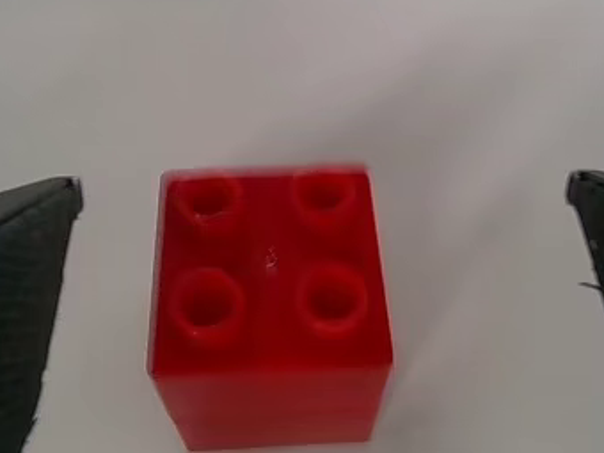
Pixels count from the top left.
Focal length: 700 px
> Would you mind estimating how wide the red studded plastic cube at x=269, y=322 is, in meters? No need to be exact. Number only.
0.03
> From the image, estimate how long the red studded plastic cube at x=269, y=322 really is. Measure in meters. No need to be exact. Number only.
0.05
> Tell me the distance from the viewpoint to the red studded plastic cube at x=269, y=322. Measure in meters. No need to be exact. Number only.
0.10
